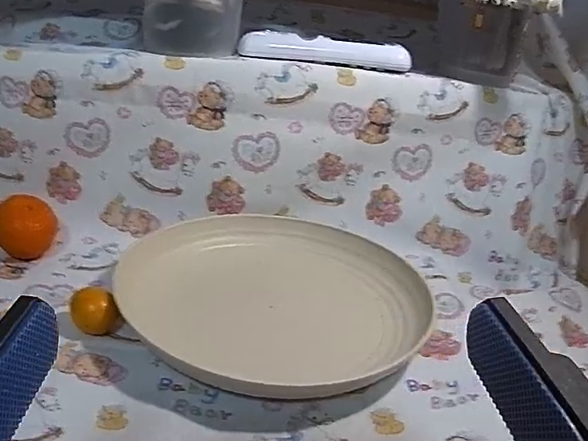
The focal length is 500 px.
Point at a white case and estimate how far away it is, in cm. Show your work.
Location: (322, 52)
Endpoints: (239, 41), (412, 59)
Apparent span = sqrt((412 - 239)**2 + (59 - 41)**2) = 174 px
Actual span ~ 14.2 cm
Depth = focal length * actual span / apparent span = 500 * 14.2 / 174 = 40.8 cm
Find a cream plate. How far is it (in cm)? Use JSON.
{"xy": [273, 316], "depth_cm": 29.2}
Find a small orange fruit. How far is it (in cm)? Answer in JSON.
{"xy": [92, 309], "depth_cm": 25.3}
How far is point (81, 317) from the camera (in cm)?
25.3
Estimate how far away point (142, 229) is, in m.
0.39
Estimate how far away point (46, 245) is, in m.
0.33
